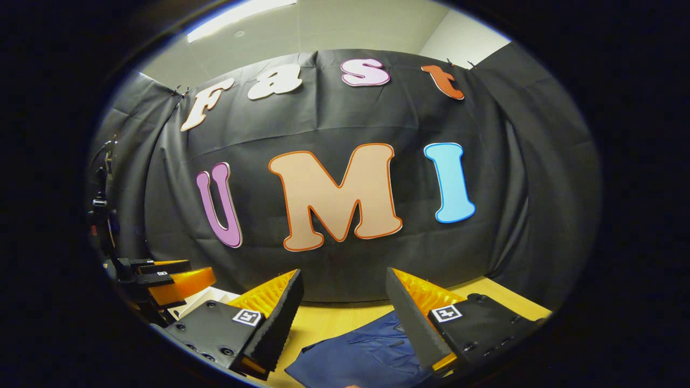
Based on this photo, what's the distance between the spot at x=317, y=74 and the spot at x=474, y=109? (in cm)

62.8

How far away does the spot at x=464, y=205 sit from the point where this was shot? (in cm)

48.4

I'd like the distance from the camera to the spot at x=317, y=74. (in cm)

46.8

How much distance lies between the spot at x=414, y=274 and the spot at x=464, y=205, point to point? (in cm)

31.7

Tell me the distance from the viewpoint to the spot at x=283, y=81. (in cm)

46.8

Compute the norm of the vector from the spot at x=454, y=229 to the spot at x=252, y=279. (in cm)

74.6

quick q: the spot at x=474, y=109 under 20 centimetres from the cam? Write 1 for yes and 0 for no.

0

